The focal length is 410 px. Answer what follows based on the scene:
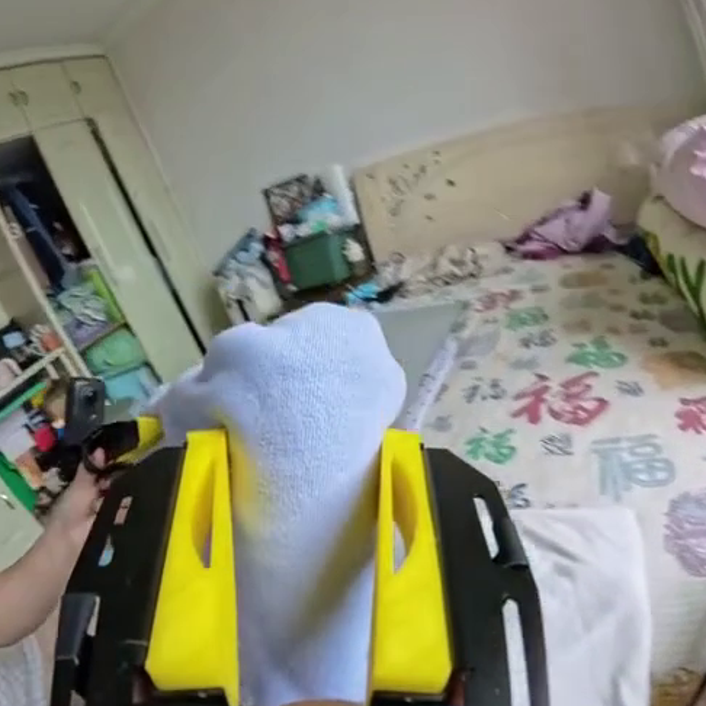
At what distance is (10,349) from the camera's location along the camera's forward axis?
2491mm

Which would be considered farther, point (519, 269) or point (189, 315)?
point (189, 315)

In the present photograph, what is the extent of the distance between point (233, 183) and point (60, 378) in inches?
84.72

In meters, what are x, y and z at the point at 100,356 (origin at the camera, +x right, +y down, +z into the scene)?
(-2.053, -0.048, 3.004)

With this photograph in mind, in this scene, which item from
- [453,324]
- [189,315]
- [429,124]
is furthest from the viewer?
[189,315]

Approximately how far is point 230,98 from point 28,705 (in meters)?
3.867

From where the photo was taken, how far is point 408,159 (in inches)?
107.84

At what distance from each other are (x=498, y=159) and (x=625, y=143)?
808 mm

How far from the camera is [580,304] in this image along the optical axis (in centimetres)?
157.2

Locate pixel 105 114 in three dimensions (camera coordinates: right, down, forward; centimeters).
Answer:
(-209.6, -227.2, 303.3)

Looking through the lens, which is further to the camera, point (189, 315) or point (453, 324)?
point (189, 315)

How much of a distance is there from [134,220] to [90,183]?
1.668ft

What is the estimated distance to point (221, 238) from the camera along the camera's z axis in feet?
11.983

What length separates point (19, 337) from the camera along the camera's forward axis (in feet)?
8.506

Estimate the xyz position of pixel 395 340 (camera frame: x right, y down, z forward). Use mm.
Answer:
(188, -58, 1826)

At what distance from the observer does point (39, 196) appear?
8.876 ft

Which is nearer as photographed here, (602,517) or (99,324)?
(602,517)

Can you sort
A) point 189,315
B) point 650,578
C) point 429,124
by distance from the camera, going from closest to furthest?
point 650,578 → point 429,124 → point 189,315

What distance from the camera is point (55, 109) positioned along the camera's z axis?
2620mm

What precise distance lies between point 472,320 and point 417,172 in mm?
1459

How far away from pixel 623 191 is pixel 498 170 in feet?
2.568

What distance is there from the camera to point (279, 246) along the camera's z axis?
3014mm

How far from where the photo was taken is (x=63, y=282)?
279.9 centimetres
